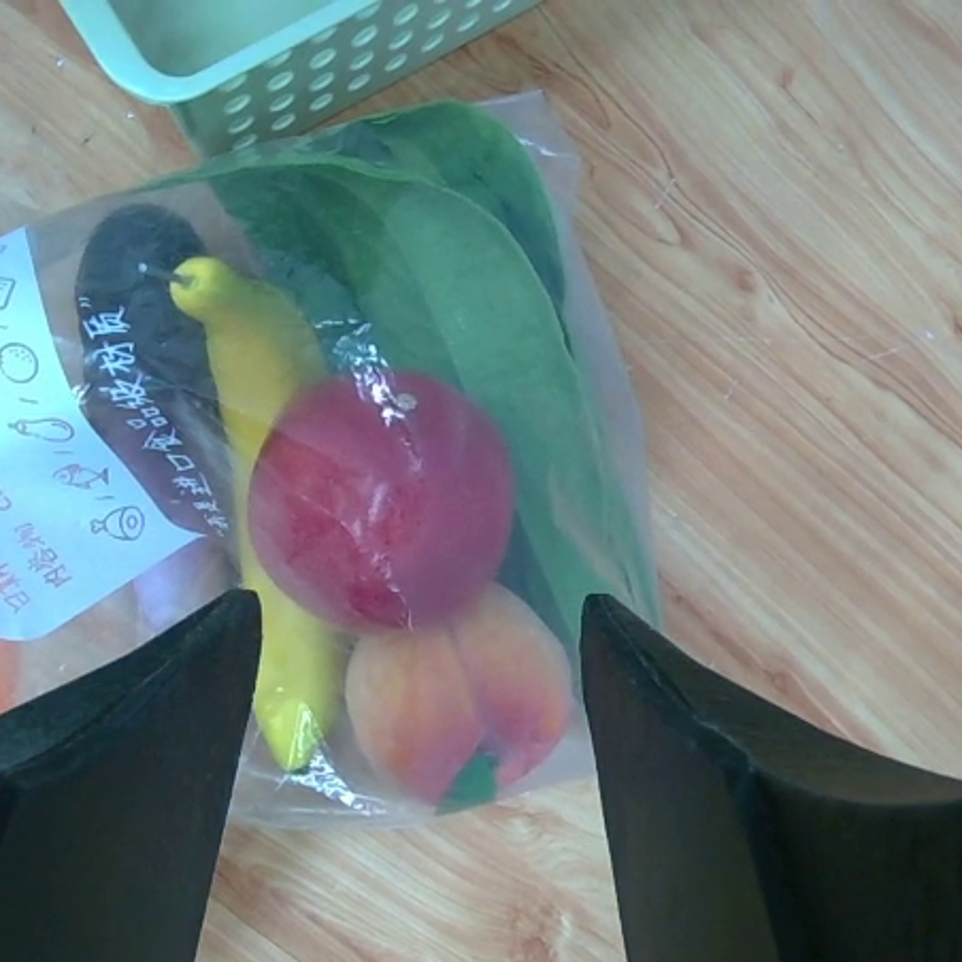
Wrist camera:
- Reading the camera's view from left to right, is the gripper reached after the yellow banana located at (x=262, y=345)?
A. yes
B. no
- A.
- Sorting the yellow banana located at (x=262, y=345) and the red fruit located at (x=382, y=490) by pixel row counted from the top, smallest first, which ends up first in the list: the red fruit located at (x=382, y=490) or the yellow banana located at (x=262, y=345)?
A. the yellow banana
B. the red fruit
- A.
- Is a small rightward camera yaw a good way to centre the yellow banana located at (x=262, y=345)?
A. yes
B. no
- B.
